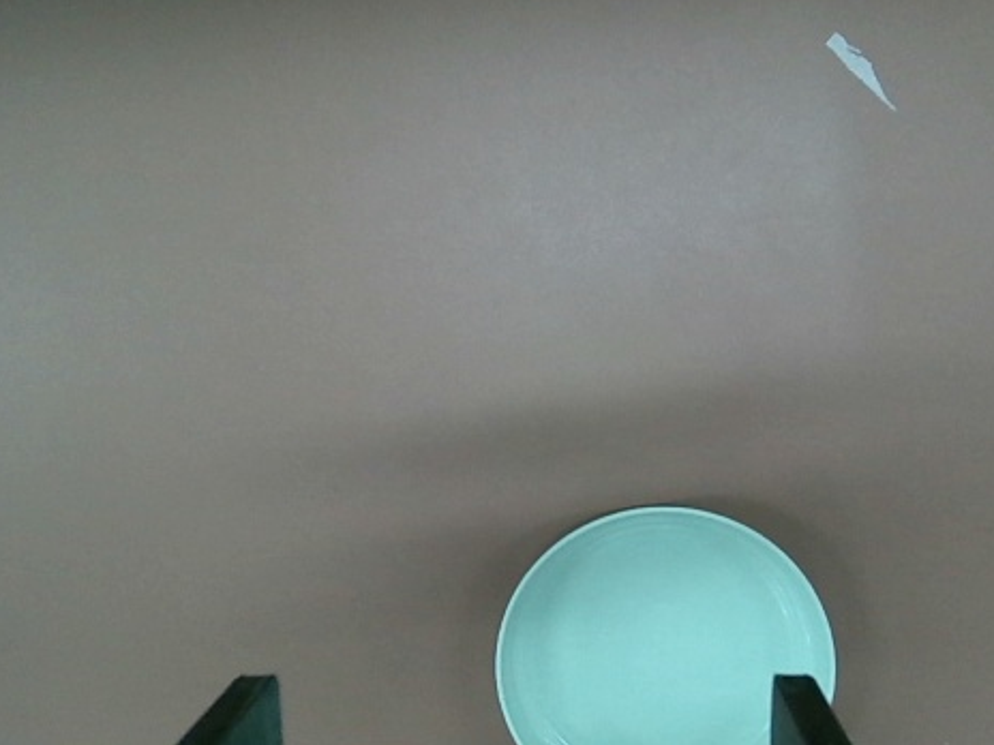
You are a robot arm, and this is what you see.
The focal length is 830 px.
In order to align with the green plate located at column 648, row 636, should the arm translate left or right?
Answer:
Right
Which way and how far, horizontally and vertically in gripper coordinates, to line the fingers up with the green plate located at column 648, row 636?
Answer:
Right: 5.0 centimeters; down: 12.1 centimeters
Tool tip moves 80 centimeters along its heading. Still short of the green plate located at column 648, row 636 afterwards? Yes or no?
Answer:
No
